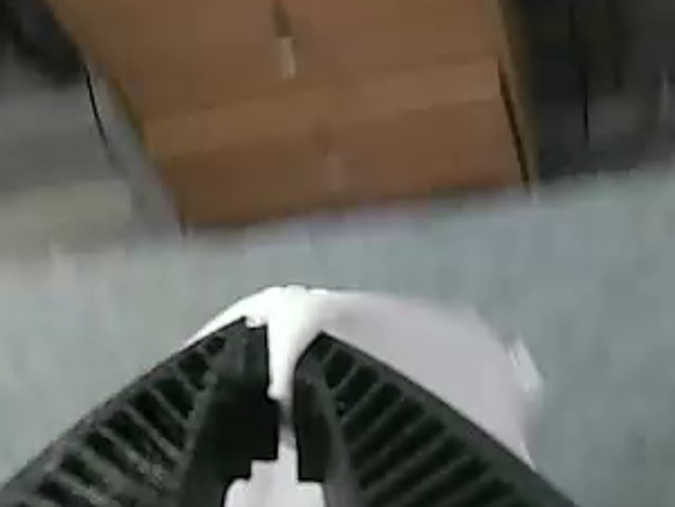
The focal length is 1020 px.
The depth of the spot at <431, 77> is 1.3 metres.
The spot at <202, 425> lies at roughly 0.1 metres from the camera.
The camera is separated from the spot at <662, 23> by 1.4 metres.
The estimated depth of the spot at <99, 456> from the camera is 0.1 metres.
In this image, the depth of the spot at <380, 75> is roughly 1.3 metres.
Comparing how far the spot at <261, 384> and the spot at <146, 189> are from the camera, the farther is the spot at <146, 189>.
